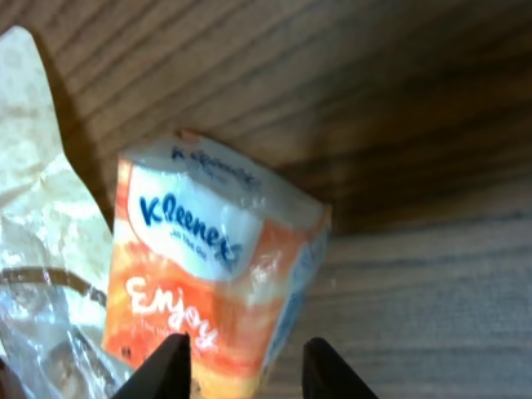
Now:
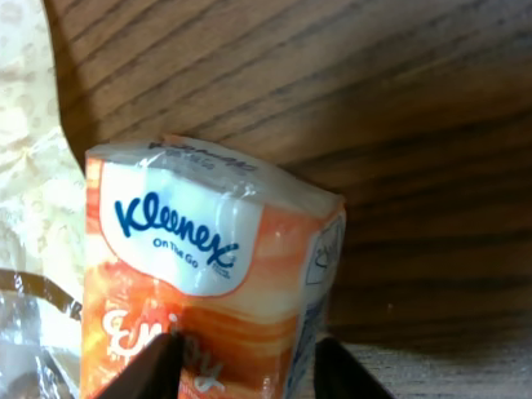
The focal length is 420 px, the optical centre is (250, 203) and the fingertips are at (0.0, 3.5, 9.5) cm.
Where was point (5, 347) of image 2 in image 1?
[43, 325]
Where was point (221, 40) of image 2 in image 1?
[195, 72]
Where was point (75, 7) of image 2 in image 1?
[64, 51]
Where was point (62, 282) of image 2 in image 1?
[81, 272]
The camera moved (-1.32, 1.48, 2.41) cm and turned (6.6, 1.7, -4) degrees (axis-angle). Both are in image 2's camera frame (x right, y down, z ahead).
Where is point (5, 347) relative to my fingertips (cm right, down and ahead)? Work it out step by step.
In image 1: (43, 325)
Lens distortion: small, but the shift is too small to rely on once the turn is undone
Depth by eye ≈ 12.5 cm
Right of the camera = (x - centre x) · depth / focal length = (5 - 250) · 12.5 / 420 = -7.3 cm
Down from the camera = (y - centre y) · depth / focal length = (347 - 203) · 12.5 / 420 = 4.3 cm
Offset = (right, down, depth) - fingertips = (-7.3, 4.3, 12.5) - (0.0, 3.5, 9.5) = (-7.3, 0.8, 3.0) cm
Would the fingertips close on that exact spot? no
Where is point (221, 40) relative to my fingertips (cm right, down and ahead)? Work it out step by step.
In image 1: (195, 72)
Lens distortion: small
With the camera's turn undone = (195, 72) rotated by (-6.6, -1.7, 4) degrees = (191, 119)
Parallax in y = 119 - 40 = 79 px
Pixels from centre = 119 - 203 = -84 px
Depth = (focal length · move down - pixels from centre · move ahead) / parallax = (420 · 1.48 - (-84) · 2.41) / 79 = (621.6 - (-202.44)) / 79 = 824.04 / 79 = 10.4 cm
Right of the camera = (x - centre x) · depth / focal length = (221 - 250) · 10.4 / 420 = -0.7 cm
Down from the camera = (y - centre y) · depth / focal length = (40 - 203) · 10.4 / 420 = -4.0 cm
Offset = (right, down, depth) - fingertips = (-0.7, -4.0, 10.4) - (0.0, 3.5, 9.5) = (-0.7, -7.5, 0.9) cm
Would the fingertips close on that exact spot? no
